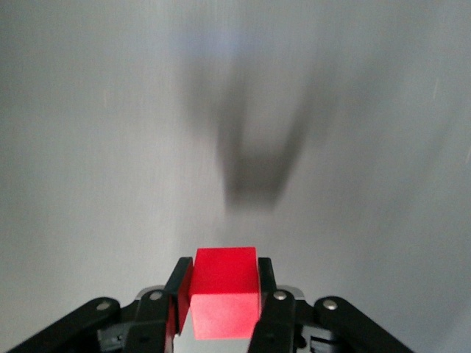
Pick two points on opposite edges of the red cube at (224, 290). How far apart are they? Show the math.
Real span: about 4.6 cm
Edge pixels: (223, 248), (226, 338)
Span in pixels = sqrt((226 - 223)^2 + (338 - 248)^2) = 90 px
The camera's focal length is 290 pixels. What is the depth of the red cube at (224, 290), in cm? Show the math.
Distance from the camera = focal length * real span / span in pixels = 290 * 4.6 / 90 = 14.8 cm
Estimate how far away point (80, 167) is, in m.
0.197
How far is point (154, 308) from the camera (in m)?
0.110
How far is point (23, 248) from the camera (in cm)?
22.6
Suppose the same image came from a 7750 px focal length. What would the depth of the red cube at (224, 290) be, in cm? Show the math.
Distance from the camera = focal length * real span / span in pixels = 7750 * 4.6 / 90 = 396.1 cm
